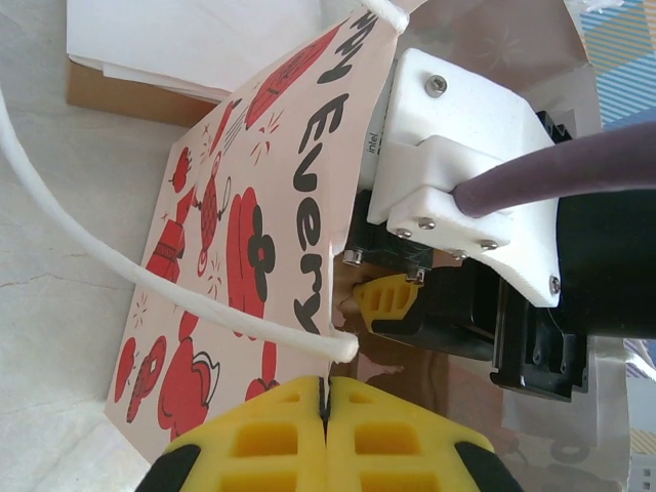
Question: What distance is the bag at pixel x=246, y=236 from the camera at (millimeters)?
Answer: Depth: 138mm.

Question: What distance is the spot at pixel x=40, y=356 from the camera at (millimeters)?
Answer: Depth: 266mm.

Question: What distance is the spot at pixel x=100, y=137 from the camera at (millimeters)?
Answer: Depth: 309mm.

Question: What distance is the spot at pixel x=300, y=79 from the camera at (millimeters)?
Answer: Depth: 129mm.

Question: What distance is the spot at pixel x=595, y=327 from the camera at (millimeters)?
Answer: Depth: 124mm.

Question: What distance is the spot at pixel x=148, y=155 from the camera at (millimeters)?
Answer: Depth: 327mm.

